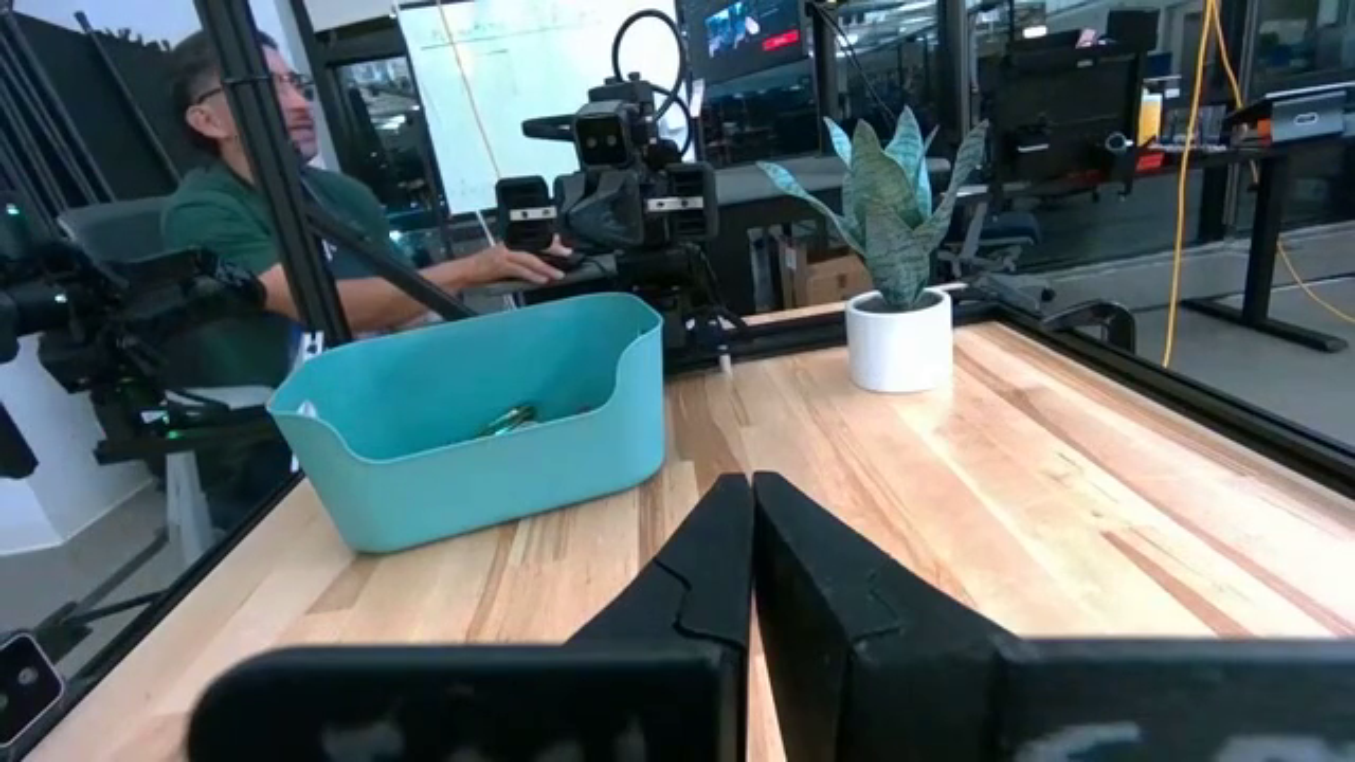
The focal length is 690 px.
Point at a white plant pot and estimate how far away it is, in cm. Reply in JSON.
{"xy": [900, 346], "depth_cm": 60.1}
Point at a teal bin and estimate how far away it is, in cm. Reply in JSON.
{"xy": [384, 411], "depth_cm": 58.8}
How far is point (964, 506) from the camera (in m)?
0.436
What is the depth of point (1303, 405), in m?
2.118
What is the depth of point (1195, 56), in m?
2.449
